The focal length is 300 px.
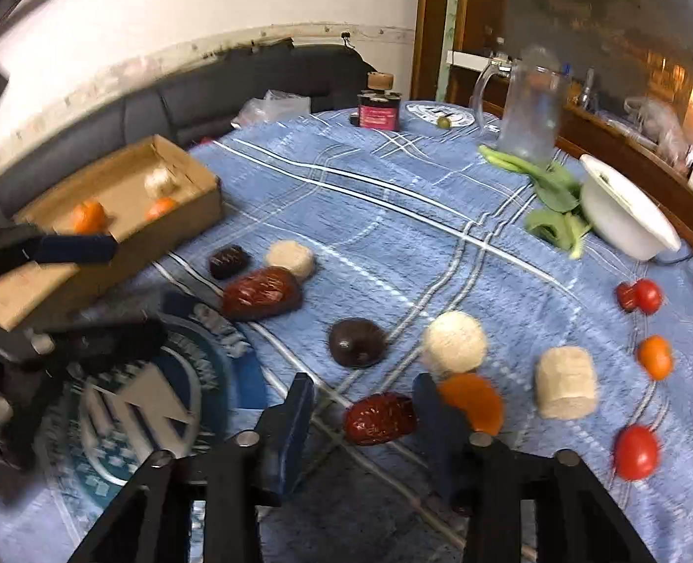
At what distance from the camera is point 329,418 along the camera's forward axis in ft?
0.415

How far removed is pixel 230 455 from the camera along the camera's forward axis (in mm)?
67

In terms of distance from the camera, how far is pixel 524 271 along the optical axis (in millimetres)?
163

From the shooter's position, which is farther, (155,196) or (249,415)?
(155,196)

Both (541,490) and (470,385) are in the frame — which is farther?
(470,385)

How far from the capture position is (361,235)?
0.221 m

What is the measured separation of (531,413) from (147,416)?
19.9 cm

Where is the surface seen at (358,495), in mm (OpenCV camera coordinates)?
(4, 87, 101)

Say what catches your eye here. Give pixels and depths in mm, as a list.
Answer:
- small red date (379, 417): 112 mm

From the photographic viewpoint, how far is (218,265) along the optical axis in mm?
181

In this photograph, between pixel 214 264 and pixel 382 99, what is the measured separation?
1.046ft

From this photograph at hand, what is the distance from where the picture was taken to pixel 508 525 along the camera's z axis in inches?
1.56

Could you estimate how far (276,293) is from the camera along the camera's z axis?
0.511ft

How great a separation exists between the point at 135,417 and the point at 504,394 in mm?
194

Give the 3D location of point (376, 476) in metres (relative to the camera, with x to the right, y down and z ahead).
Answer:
(0.012, 0.081, 0.107)

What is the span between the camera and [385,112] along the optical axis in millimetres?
362

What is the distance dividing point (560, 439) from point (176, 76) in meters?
1.329

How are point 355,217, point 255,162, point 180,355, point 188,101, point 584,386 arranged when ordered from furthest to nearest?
point 188,101 > point 255,162 > point 355,217 > point 180,355 > point 584,386
